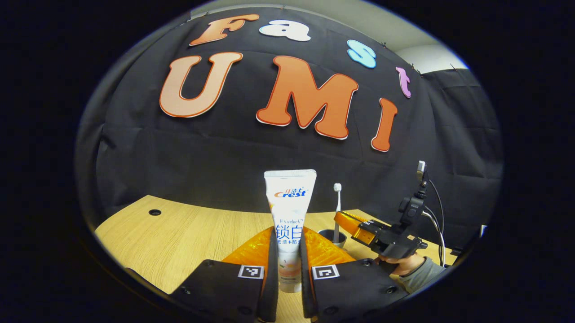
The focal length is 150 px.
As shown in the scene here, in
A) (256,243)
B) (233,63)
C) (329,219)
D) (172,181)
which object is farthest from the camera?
(329,219)

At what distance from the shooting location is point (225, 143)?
1.565 ft

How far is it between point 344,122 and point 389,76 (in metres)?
0.530

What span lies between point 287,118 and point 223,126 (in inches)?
9.13

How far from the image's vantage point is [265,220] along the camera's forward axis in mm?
556

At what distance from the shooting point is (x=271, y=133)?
0.501 metres

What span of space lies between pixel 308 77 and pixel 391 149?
59.4 centimetres

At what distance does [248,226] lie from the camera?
0.487 m

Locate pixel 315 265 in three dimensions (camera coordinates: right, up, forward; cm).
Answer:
(1.9, -7.7, 7.3)

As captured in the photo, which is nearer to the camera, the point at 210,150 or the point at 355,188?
the point at 210,150

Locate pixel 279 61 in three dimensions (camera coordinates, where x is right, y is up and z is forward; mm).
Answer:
(-31, 454, 422)

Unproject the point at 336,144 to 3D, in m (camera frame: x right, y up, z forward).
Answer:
(0.206, 0.097, 0.571)

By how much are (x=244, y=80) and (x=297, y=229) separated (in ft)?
1.770

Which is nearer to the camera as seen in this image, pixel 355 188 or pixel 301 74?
pixel 301 74

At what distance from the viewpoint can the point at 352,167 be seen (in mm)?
619

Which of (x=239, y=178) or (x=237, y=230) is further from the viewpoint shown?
(x=239, y=178)

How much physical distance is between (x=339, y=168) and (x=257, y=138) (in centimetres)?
37.8

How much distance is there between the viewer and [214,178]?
0.503 m

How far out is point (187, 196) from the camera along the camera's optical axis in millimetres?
495

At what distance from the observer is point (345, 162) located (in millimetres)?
607

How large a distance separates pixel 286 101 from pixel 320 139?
0.700 feet

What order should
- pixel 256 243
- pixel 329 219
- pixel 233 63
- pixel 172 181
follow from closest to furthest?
pixel 256 243 < pixel 233 63 < pixel 172 181 < pixel 329 219

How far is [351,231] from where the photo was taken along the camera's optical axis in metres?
0.252
